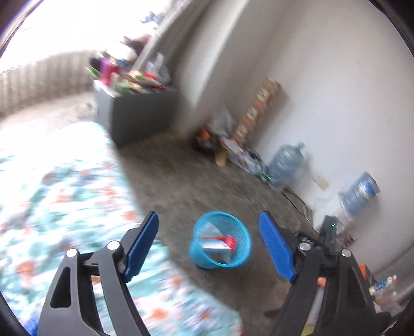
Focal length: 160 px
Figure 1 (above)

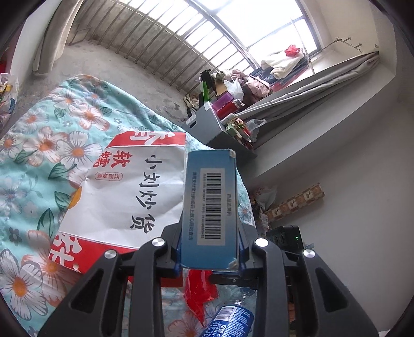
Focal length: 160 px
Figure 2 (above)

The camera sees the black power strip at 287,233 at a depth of 20 centimeters.
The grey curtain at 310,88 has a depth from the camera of 102 centimeters.
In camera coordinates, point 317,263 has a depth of 5 centimeters.
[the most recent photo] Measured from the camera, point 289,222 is 162 centimeters away.
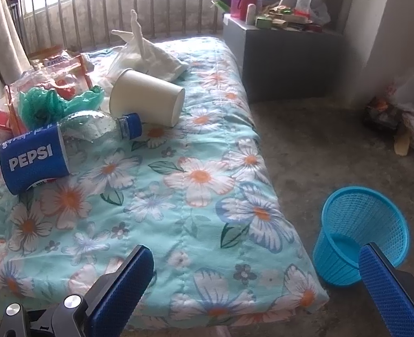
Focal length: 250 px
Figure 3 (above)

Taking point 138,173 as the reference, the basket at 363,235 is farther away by 39 centimeters.
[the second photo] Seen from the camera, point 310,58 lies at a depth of 138 centimeters.
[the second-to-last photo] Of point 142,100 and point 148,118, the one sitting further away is point 142,100.
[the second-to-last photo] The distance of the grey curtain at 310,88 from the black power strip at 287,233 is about 142 centimeters.
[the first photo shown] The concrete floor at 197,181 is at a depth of 106 centimeters.
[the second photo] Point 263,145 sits 149 centimeters from the camera.
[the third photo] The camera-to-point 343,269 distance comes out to 49 centimeters.
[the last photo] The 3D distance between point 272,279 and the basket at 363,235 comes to 64 centimeters.
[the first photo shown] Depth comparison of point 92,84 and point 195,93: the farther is point 92,84.
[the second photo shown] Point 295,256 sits 7 centimeters from the camera.
